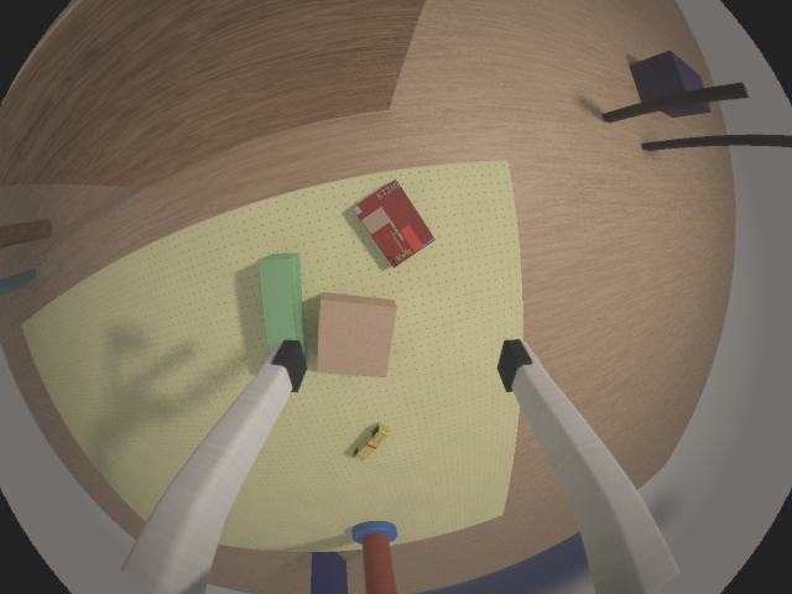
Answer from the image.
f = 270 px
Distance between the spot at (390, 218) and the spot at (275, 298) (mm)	126
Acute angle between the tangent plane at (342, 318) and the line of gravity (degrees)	90
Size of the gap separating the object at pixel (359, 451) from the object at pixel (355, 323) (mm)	86
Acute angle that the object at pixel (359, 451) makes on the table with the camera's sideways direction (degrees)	54
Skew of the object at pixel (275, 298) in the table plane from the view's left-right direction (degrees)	88
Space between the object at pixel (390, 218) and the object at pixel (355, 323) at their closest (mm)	34
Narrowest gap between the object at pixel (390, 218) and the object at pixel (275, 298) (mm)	66
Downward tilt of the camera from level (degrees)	73
